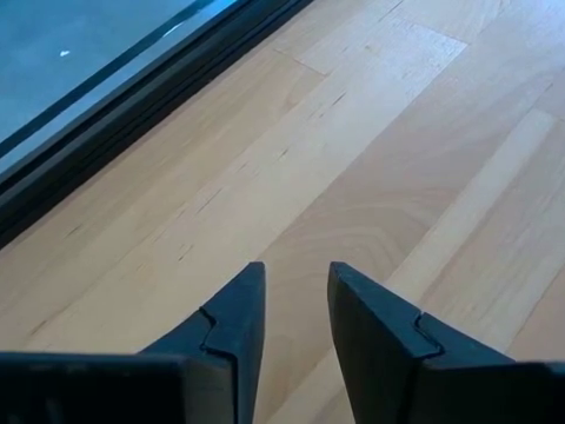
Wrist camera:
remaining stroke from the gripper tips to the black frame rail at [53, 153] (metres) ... 0.09
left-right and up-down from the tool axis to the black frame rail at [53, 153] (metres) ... left: 0.11, up: 0.02
